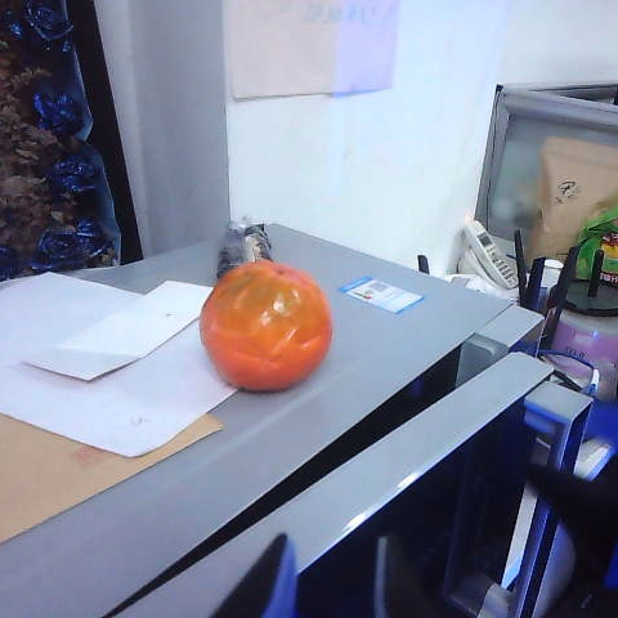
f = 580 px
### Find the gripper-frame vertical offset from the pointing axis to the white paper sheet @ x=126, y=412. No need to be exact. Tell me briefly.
You'd move 124 mm down.

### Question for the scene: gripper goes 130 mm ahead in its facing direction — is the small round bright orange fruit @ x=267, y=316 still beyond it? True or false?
True.

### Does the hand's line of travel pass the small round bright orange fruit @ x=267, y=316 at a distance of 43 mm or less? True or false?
False.

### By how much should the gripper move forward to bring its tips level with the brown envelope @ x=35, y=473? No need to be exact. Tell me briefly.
Still 136 mm.

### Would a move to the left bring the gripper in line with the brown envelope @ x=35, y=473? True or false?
True.

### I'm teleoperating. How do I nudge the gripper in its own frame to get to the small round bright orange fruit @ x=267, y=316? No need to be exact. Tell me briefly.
You'd move 61 mm left, 76 mm down and 209 mm forward.

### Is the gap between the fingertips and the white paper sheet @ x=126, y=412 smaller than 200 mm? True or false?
False.

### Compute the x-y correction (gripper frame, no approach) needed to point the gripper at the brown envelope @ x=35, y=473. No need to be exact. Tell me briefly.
You'd move 159 mm left and 120 mm down.

